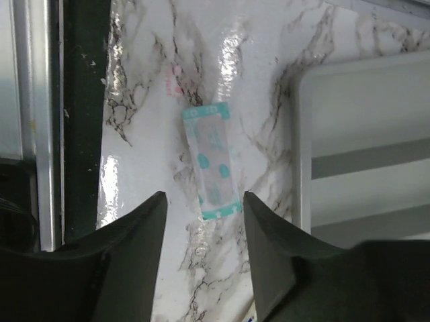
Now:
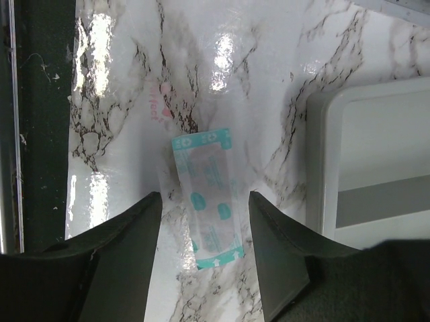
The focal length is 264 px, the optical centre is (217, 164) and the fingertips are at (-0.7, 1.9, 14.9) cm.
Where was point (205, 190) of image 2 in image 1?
[209, 152]
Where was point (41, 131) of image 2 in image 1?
[80, 106]
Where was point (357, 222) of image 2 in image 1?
[327, 177]
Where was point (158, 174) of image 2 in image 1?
[172, 139]
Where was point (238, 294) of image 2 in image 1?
[237, 245]
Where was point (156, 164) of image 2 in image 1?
[170, 131]
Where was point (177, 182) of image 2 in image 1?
[186, 146]
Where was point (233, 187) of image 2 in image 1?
[231, 151]
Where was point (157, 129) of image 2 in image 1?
[171, 103]
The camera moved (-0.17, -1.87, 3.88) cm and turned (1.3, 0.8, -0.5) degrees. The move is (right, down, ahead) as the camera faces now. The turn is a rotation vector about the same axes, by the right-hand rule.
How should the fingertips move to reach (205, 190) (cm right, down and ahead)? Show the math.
Match in image 1: (209, 152)
Lens distortion: small
Corrected for the turn = (209, 152) rotated by (-1.3, -0.8, 0.5) degrees = (205, 158)
Disparity in y = 158 - 190 = -32 px
Pixels from centre = 158 - 164 = -6 px
Depth = (focal length × move down - pixels from centre × move ahead) / disparity = (264 × (-1.87) - (-6) × 3.88) / (-32) = (-493.68 - (-23.28)) / (-32) = -470.4 / (-32) = 14.7 cm
Right of the camera = (x - centre x) × depth / focal length = (205 - 217) × 14.7 / 264 = -0.7 cm
Down from the camera = (y - centre y) × depth / focal length = (190 - 164) × 14.7 / 264 = 1.4 cm
Offset = (right, down, depth) - fingertips = (-0.7, 1.4, 14.7) - (-0.7, 1.9, 14.9) = (0.0, -0.5, -0.2) cm
Would closing now pinch that exact spot? yes
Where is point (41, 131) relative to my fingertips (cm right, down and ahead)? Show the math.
Match in image 1: (80, 106)
Lens distortion: small
Corrected for the turn = (80, 106) rotated by (-1.3, -0.8, 0.5) degrees = (76, 111)
Disparity in x = 76 - 41 = 35 px
Pixels from centre = 76 - 217 = -141 px
Depth = (focal length × move right - pixels from centre × move ahead) / disparity = (264 × (-0.17) - (-141) × 3.88) / 35 = (-44.88 - (-547.08)) / 35 = 502.2 / 35 = 14.3 cm
Right of the camera ≈ -9.7 cm
Down from the camera ≈ -1.8 cm
Offset = (right, down, depth) - fingertips = (-9.7, -1.8, 14.3) - (-0.7, 1.9, 14.9) = (-9.0, -3.7, -0.6) cm
Would closing now pinch that exact spot? no
